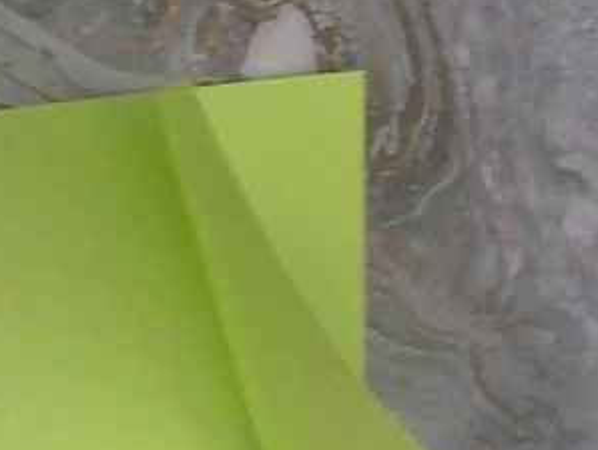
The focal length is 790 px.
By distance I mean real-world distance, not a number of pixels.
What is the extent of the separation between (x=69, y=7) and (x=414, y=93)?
3.49 inches

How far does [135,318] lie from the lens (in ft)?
0.49

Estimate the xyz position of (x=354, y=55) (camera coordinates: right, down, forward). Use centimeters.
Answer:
(1.2, -3.7, 17.8)

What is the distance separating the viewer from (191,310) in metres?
0.16

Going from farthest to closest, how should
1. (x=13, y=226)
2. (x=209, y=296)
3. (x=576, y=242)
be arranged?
(x=576, y=242), (x=209, y=296), (x=13, y=226)

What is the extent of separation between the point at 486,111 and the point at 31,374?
135 millimetres

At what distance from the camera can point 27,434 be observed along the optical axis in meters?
0.14

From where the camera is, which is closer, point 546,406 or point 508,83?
point 508,83

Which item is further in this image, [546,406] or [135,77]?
[546,406]

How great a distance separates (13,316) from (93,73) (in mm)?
44

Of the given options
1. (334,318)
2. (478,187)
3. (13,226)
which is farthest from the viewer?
(478,187)

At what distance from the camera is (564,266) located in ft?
0.83

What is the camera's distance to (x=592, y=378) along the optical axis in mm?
280

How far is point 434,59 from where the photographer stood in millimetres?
196

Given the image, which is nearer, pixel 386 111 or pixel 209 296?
pixel 209 296

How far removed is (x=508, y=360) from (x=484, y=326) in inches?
0.77

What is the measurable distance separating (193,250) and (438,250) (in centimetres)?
7.7

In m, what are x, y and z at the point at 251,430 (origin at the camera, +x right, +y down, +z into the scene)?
(-0.011, 0.046, 0.172)

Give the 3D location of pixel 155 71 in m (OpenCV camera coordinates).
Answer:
(-0.026, -0.027, 0.145)

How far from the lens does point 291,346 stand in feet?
0.56

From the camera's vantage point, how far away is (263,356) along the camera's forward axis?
168 mm

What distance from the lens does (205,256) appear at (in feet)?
0.52

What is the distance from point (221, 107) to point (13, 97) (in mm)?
41
